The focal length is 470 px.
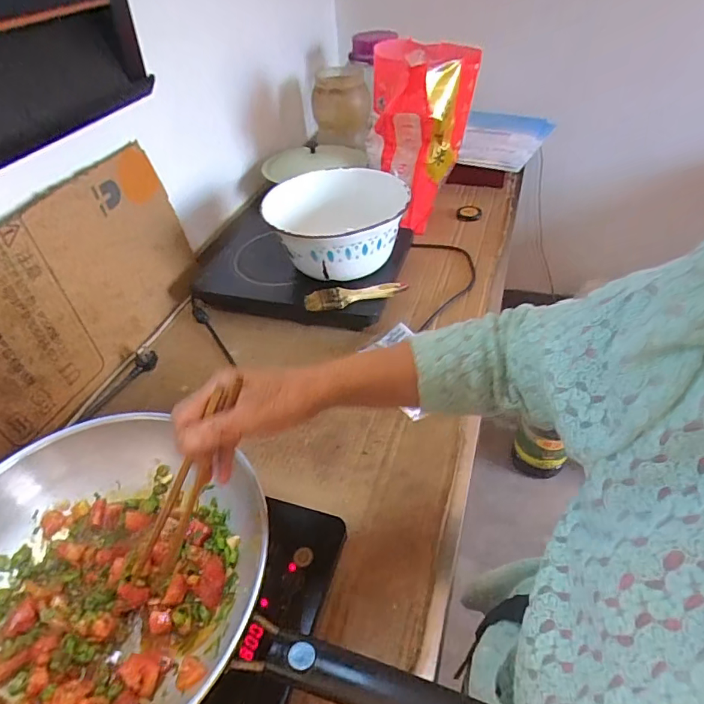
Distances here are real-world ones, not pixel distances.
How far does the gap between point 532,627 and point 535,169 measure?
1.059 meters

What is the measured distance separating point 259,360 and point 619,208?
1.172 metres

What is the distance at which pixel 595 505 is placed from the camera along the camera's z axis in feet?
0.885

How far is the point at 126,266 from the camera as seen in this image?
0.779 m

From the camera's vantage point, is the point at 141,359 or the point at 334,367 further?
the point at 141,359

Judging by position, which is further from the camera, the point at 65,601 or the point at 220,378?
the point at 65,601

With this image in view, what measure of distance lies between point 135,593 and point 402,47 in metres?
1.002

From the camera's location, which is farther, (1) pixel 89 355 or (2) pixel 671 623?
(1) pixel 89 355

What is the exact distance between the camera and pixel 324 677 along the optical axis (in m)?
0.317

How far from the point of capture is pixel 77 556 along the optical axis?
18.71 inches

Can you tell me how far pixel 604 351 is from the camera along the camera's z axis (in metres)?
0.276

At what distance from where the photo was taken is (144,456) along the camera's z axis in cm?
52.6

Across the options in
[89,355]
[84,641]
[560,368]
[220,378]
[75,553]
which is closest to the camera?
[560,368]

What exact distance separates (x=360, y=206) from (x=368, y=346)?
0.313m

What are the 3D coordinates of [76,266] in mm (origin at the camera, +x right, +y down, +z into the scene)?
(-398, -123, 681)

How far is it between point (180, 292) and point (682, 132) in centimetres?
138.8

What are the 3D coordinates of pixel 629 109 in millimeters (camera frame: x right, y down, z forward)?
(691, -603, 1173)

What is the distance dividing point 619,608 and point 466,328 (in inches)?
9.42

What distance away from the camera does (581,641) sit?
25.6cm

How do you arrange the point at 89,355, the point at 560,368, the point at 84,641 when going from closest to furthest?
the point at 560,368
the point at 84,641
the point at 89,355

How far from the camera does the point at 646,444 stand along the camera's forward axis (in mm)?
229

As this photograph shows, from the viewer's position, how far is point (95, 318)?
0.729 m

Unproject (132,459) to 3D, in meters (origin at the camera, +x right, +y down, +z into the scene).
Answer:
(-0.242, 0.118, 0.521)
